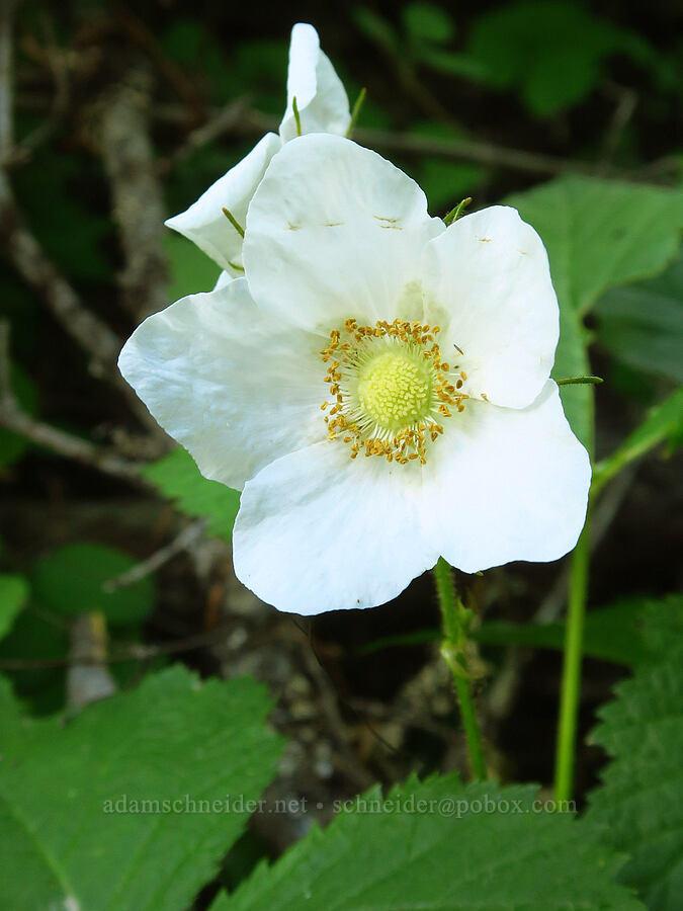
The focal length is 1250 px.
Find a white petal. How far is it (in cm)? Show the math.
Location: (228, 382)
Endpoints: (143, 323), (313, 440)
Apparent size = sqrt((313 - 143)^2 + (440 - 323)^2) = 206 px
Physical size: about 2.1 cm
Distance = focal length * physical size / apparent size = 1250 * 2.1 / 206 = 12.7 cm
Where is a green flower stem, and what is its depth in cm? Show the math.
Location: (573, 666)
Endpoints: (561, 800), (589, 510)
Apparent size = sqrt((589 - 561)^2 + (800 - 510)^2) = 291 px
Physical size: about 3.6 cm
Distance = focal length * physical size / apparent size = 1250 * 3.6 / 291 = 15.5 cm
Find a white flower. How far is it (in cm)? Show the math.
Location: (378, 378)
Endpoints: (265, 175), (463, 568)
Apparent size = sqrt((463 - 265)^2 + (568 - 175)^2) = 440 px
Physical size: about 4.4 cm
Distance = focal length * physical size / apparent size = 1250 * 4.4 / 440 = 12.5 cm
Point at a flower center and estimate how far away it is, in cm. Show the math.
Location: (390, 389)
Endpoints: (350, 319), (426, 460)
Apparent size = sqrt((426 - 350)^2 + (460 - 319)^2) = 160 px
Physical size: about 1.7 cm
Distance = focal length * physical size / apparent size = 1250 * 1.7 / 160 = 13.3 cm
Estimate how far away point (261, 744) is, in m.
0.149
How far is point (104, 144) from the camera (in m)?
0.225
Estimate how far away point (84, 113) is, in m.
0.229
